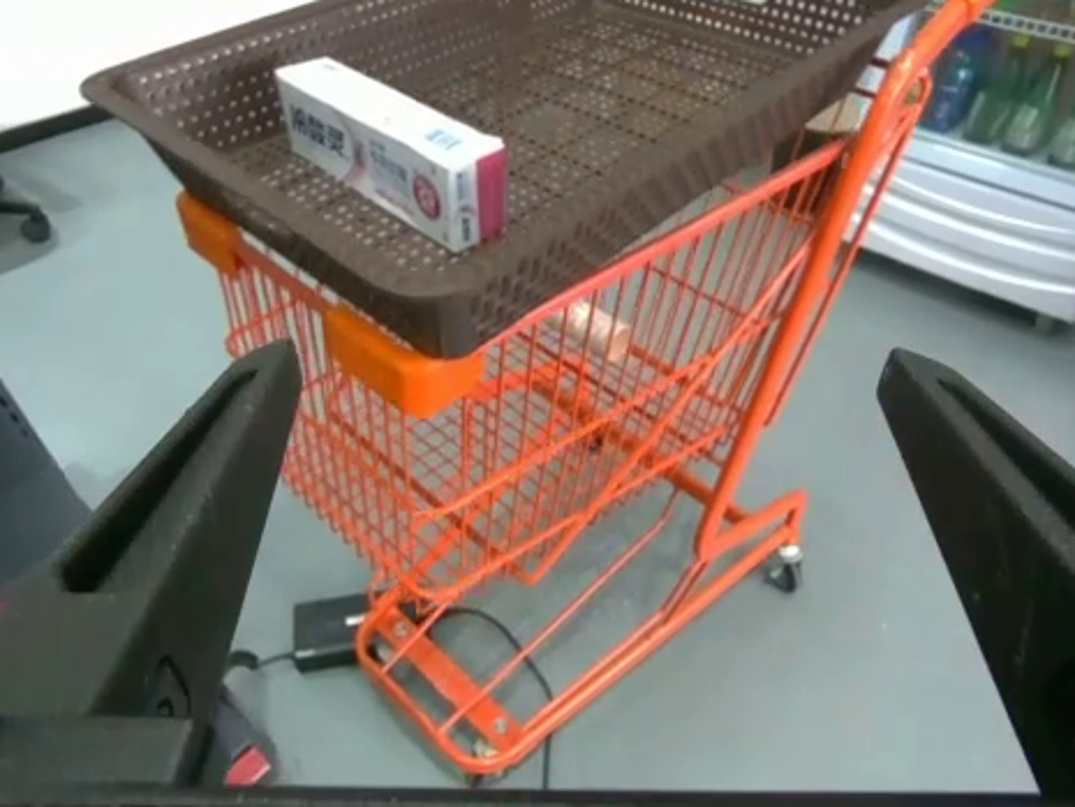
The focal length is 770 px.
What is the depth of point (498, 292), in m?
0.351
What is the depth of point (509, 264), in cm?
34.1
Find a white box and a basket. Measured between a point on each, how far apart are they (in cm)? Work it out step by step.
White box: at (391, 151), depth ~ 43.2 cm
Basket: at (569, 276), depth ~ 39.7 cm
Gap across the image ~ 12.6 cm
Depth gap = 43.2 - 39.7 = 3.5 cm
Distance = sqrt(gap across the image**2 + depth gap**2) = sqrt(12.6**2 + 3.5**2) = 13.1 cm
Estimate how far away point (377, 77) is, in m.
0.584
